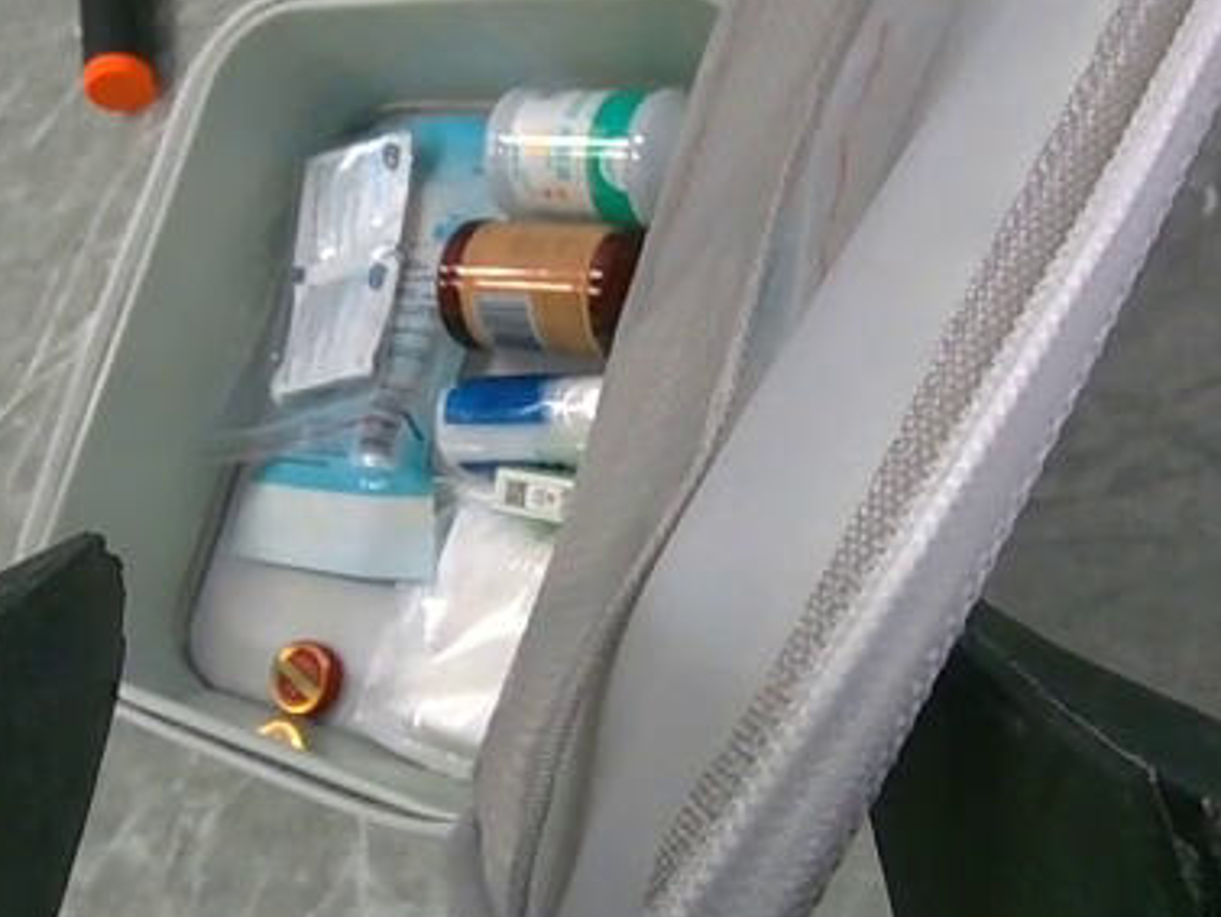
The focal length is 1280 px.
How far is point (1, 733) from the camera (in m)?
0.115
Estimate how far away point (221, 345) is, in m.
0.481
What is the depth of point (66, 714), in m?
0.130
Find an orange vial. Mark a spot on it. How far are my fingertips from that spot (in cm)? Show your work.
Where the fingertips would meet: pixel (477, 566), depth ≈ 14.9 cm
Orange vial: pixel (539, 286), depth ≈ 40.0 cm
Ahead = object depth - fingertip depth = 40.0 - 14.9 = 25.1 cm
Right of the fingertips ≈ 1.0 cm
Down from the fingertips ≈ -5.7 cm
Distance = sqrt(ahead^2 + right^2 + down^2) = sqrt(25.1^2 + 1.0^2 + (-5.7)^2) = 25.8 cm
